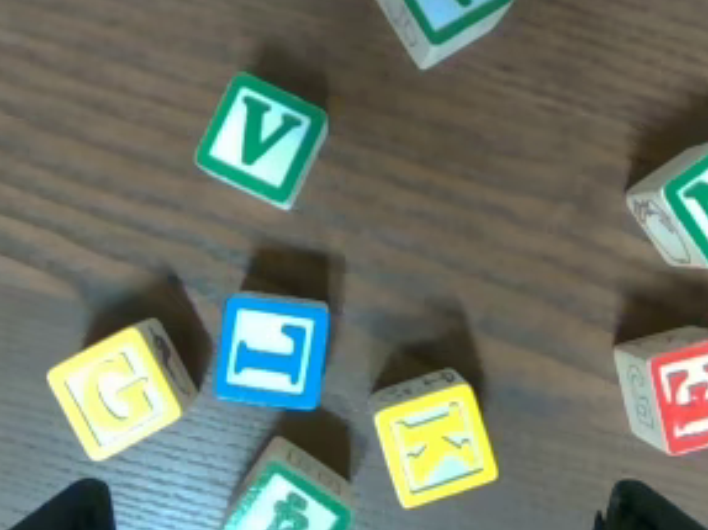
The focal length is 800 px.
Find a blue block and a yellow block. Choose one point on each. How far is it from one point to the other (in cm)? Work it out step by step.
Blue block: pixel (277, 329), depth ≈ 23.2 cm
Yellow block: pixel (430, 427), depth ≈ 23.3 cm
Offset across the image ≈ 5.3 cm
Depth offset = 23.3 − 23.2 = 0.1 cm
Total distance = √(offset across the image² + depth offset²) = √(5.3² + 0.1²) = 5.3 cm
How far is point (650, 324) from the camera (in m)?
0.267
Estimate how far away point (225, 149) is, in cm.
23.2
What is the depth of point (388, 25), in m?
0.265
